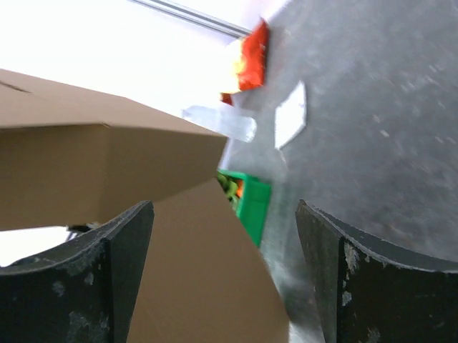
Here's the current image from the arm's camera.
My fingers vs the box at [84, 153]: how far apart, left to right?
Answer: 7.5 cm to the left
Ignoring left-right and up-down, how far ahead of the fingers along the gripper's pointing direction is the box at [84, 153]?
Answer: 2.3 cm
